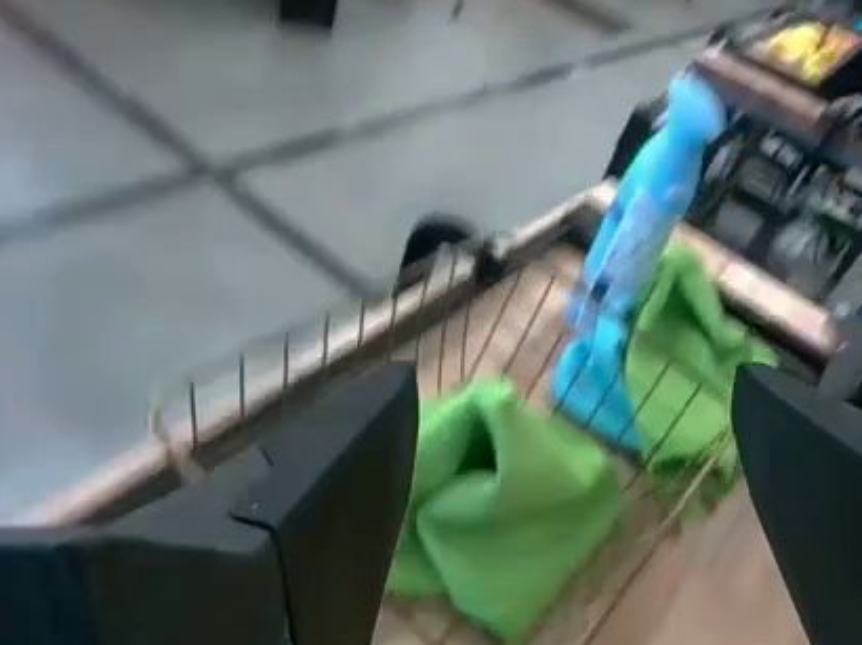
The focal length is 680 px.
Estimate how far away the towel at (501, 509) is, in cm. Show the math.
True size ≈ 12.3 cm
Edges: (461, 609), (542, 413)
Apparent size = √((542 − 461)² + (609 − 413)²) = 212 px
Distance = focal length × true size / apparent size = 680 × 12.3 / 212 = 39.5 cm
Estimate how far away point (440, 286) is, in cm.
62.1
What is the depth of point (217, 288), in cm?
175.1
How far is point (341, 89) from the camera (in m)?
2.861
